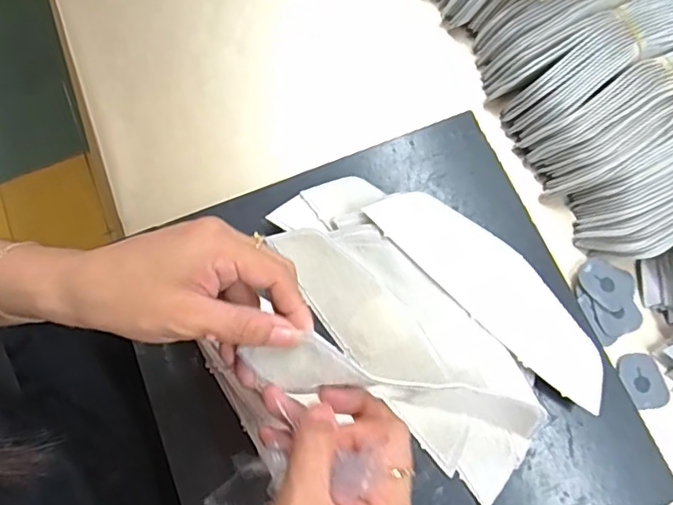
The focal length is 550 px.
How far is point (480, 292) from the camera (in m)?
0.356
